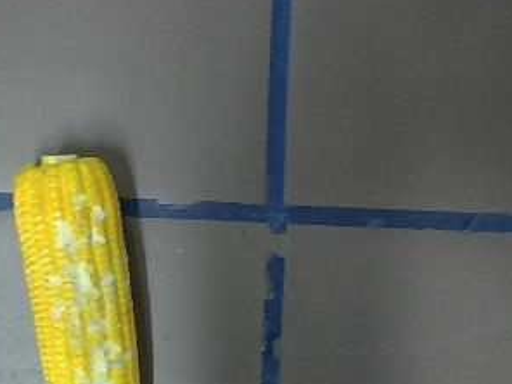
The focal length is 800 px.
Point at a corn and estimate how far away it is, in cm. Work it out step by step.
Location: (66, 201)
Endpoints: (39, 340), (133, 326)
Size in pixels = sqrt((133 - 39)^2 + (340 - 326)^2) = 95 px
Actual size ≈ 4.6 cm
Depth = focal length * actual size / size in pixels = 800 * 4.6 / 95 = 38.7 cm
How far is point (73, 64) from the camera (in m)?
0.418
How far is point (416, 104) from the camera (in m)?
0.417
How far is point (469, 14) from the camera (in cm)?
41.3
